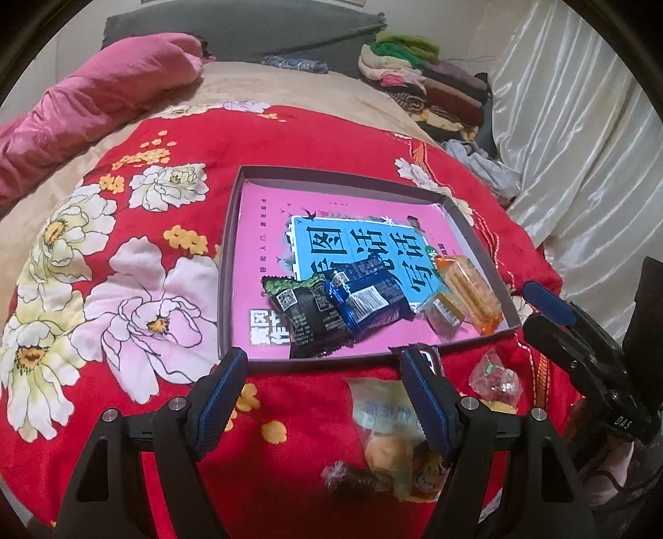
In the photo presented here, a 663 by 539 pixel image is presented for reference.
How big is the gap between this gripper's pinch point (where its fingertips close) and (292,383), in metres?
0.05

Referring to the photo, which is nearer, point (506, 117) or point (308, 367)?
point (308, 367)

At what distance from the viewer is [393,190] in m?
0.34

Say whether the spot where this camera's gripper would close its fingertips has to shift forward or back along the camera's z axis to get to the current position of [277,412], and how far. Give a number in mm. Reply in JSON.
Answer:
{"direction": "forward", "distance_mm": 25}

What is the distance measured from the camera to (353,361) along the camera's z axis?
0.17m

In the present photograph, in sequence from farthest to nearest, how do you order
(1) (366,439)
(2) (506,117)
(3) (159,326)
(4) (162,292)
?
(2) (506,117) → (4) (162,292) → (3) (159,326) → (1) (366,439)

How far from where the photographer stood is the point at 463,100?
1250 mm

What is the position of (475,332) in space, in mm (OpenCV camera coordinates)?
(161, 52, 241)

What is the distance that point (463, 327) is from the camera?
9.51 inches

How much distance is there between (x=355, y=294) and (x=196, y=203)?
0.616 ft

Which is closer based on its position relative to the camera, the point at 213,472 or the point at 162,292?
the point at 213,472

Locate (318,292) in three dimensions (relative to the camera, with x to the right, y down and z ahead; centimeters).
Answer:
(-0.6, 0.6, 18.6)

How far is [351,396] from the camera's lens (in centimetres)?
17.1

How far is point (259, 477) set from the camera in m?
0.13

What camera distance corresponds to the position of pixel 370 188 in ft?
1.07

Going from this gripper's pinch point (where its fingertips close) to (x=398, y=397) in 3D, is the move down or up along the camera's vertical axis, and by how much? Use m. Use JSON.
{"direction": "down", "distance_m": 0.039}

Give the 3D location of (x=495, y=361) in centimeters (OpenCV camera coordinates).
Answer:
(16.6, 7.5, 20.3)

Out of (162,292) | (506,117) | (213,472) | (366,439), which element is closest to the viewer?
(213,472)

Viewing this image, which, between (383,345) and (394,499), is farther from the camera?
(383,345)

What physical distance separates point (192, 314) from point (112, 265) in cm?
9.5

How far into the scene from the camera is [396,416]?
14.8 centimetres

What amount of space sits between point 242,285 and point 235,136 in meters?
0.31

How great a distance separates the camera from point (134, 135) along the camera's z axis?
317mm

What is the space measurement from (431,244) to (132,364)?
339 mm

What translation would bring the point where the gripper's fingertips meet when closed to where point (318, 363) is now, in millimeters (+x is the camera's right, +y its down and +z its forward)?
(-5, 17, 31)

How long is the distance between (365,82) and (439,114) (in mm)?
573

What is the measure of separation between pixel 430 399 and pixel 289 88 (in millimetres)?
1001
